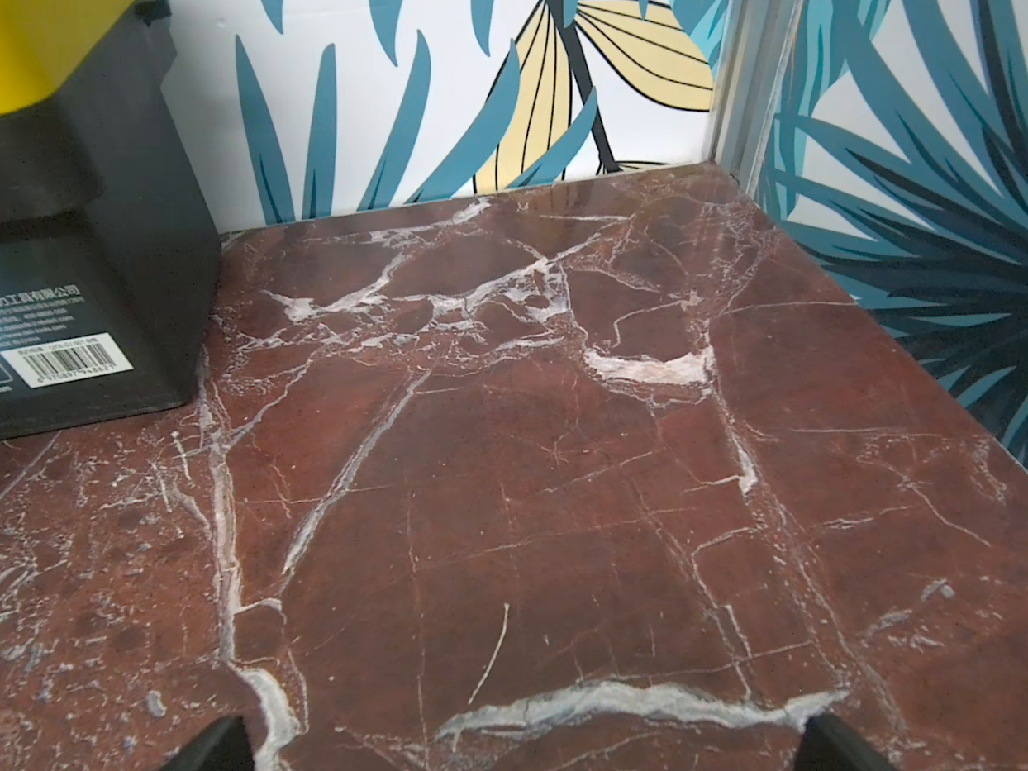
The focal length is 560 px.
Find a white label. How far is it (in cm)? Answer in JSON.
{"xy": [90, 356], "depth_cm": 23.6}
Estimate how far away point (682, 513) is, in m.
0.23
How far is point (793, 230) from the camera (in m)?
0.42
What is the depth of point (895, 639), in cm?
19.2
